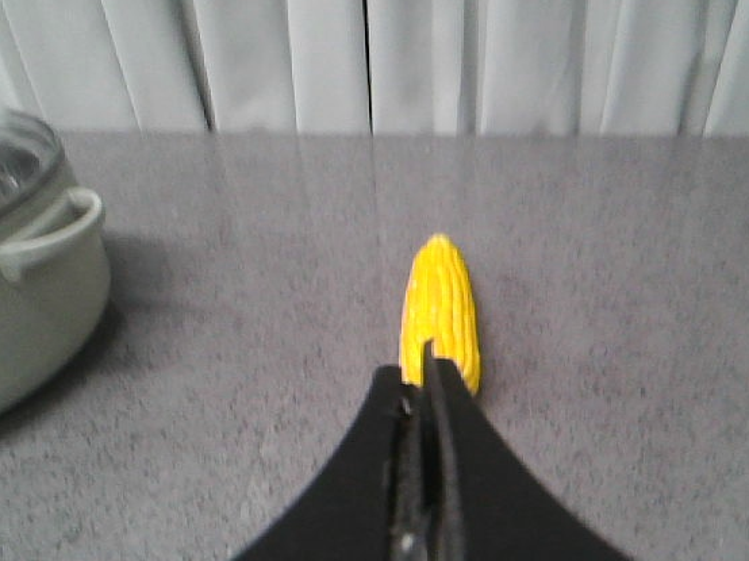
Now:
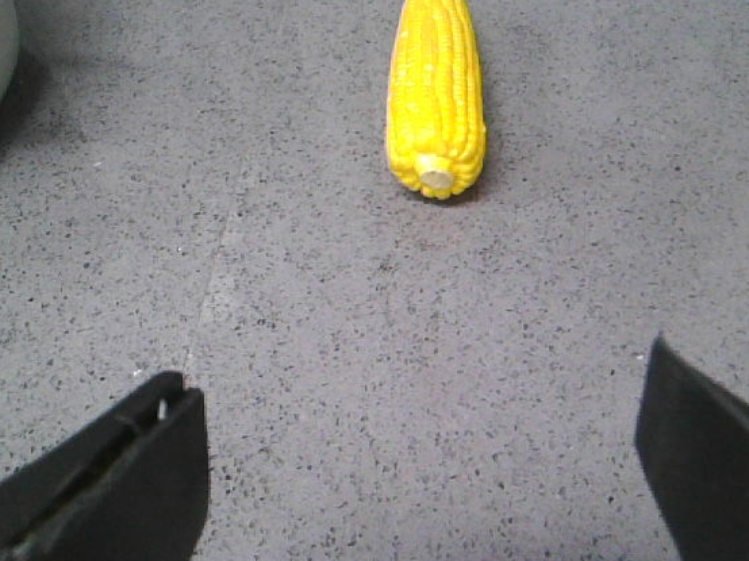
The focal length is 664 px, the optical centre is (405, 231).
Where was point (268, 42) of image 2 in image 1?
[305, 290]
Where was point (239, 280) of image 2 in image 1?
[273, 485]
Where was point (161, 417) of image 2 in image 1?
on the gripper
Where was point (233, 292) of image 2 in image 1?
[267, 496]
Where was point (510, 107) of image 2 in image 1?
[501, 340]
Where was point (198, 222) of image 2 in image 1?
[240, 435]
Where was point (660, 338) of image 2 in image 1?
[636, 538]
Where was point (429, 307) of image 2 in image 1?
hidden
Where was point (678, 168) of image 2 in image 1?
[643, 391]
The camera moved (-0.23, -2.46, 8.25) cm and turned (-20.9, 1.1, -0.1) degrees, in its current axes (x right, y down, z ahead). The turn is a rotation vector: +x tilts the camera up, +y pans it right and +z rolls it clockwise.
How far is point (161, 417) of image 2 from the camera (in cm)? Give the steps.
Same point in image 1: it moves with the camera, so can't triangulate
Depth by eye ≈ 9.9 cm
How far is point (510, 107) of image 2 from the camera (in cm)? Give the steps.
Same point in image 1: (501, 340)
Lens distortion: small
Corrected for the turn = (501, 340) rotated by (20.9, -1.1, 0.1) degrees = (489, 95)
Shift in x = 489 − 510 = -21 px
Pixels from centre = 489 − 405 = 84 px
Depth = (focal length × move right − pixels from centre × move ahead) ÷ shift = (664 × (-0.23) − 84 × 8.25) ÷ (-21) = (-152.72 − 693) ÷ (-21) = -845.72 ÷ (-21) = 40.3 cm
